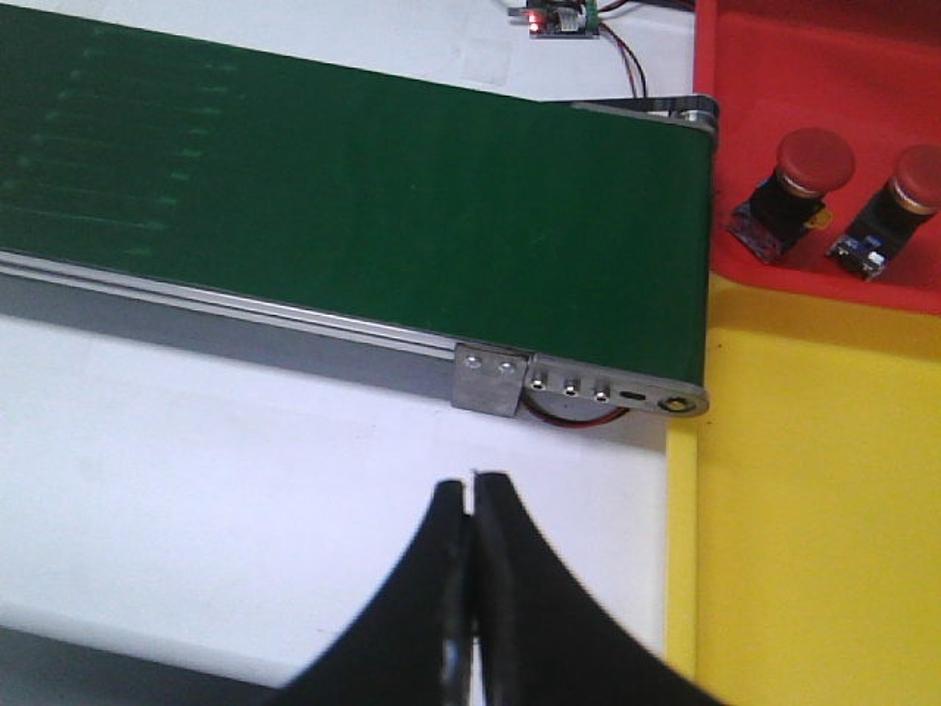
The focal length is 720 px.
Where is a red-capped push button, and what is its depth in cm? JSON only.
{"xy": [815, 158], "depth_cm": 36.4}
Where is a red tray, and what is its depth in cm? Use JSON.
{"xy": [850, 69], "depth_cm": 50.1}
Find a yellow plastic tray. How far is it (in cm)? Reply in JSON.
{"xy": [804, 596], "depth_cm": 34.3}
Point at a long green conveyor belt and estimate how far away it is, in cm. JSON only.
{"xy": [355, 205], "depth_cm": 35.0}
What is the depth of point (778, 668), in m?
0.329
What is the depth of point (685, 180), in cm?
36.8
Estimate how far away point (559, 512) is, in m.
0.357
